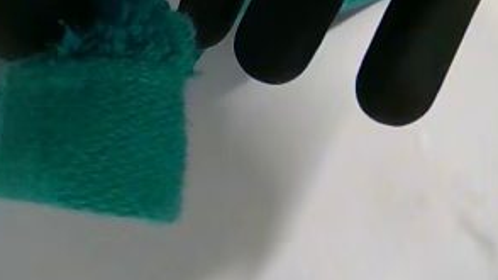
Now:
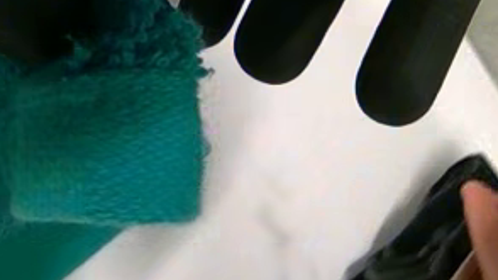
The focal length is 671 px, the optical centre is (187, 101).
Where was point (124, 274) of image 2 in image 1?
out of view
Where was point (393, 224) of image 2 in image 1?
out of view
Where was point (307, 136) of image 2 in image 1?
[479, 143]
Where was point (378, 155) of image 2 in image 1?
out of view
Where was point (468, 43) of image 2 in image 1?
out of view
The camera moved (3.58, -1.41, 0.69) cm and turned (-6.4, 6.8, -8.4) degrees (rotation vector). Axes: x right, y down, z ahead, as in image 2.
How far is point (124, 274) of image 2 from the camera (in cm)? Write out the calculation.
Same point in image 1: out of view, so can't triangulate
Depth by eye ≈ 18.4 cm
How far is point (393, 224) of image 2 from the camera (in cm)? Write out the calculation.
Same point in image 1: out of view, so can't triangulate
Depth by eye ≈ 30.3 cm
